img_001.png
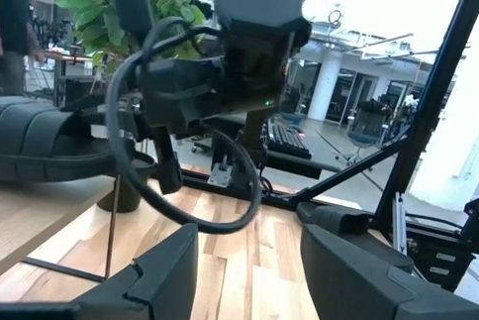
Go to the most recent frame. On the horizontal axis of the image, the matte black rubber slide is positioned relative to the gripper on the left.
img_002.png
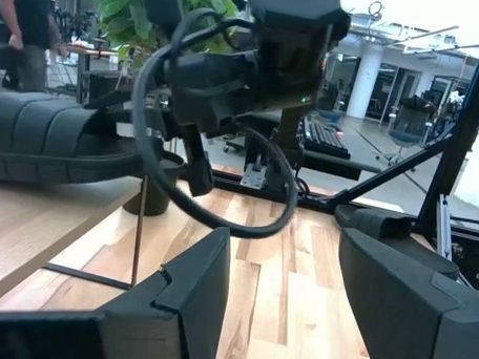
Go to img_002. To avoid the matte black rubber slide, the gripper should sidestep right.
